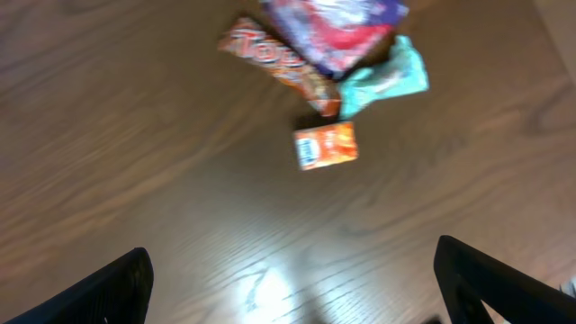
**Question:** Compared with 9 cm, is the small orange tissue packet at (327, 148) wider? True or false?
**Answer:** false

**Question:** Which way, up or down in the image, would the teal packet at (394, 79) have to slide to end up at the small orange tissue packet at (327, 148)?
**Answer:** down

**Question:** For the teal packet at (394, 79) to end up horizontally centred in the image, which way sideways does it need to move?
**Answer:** left

